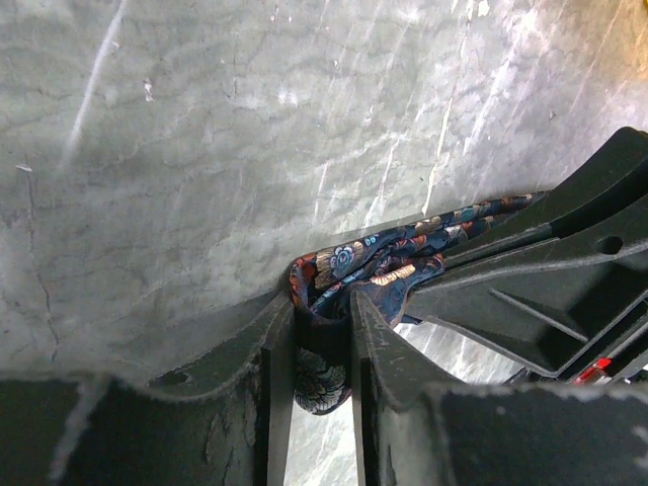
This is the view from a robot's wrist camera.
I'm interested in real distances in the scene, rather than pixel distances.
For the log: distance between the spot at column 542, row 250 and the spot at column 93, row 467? About 6.6 inches
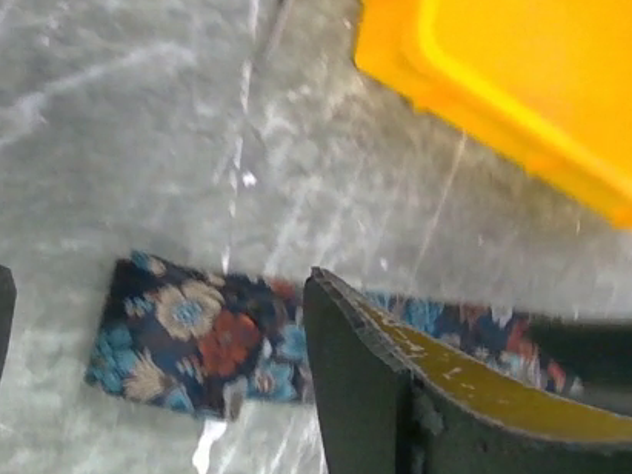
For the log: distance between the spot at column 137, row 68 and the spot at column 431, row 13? About 6.0 inches
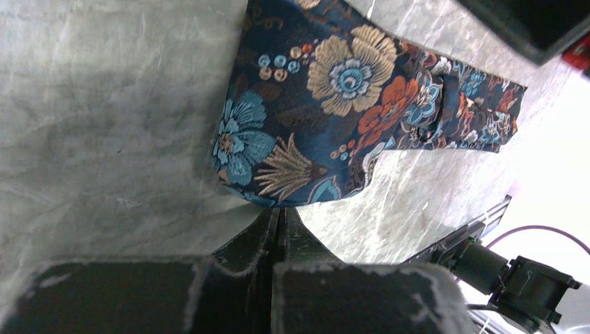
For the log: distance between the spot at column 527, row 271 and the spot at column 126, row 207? About 19.1 inches
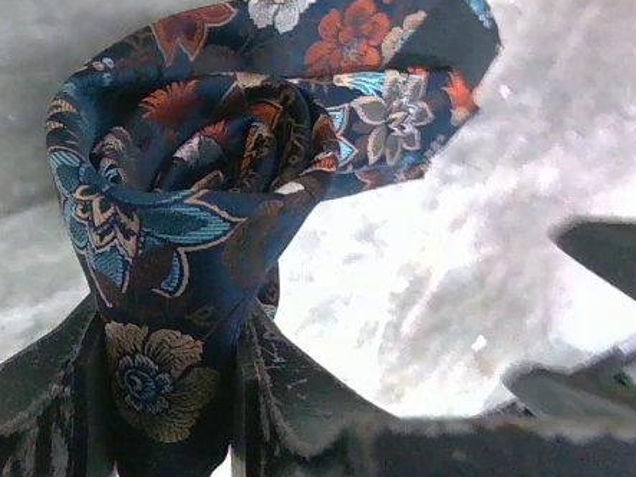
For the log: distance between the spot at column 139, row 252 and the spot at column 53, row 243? About 3.3 inches
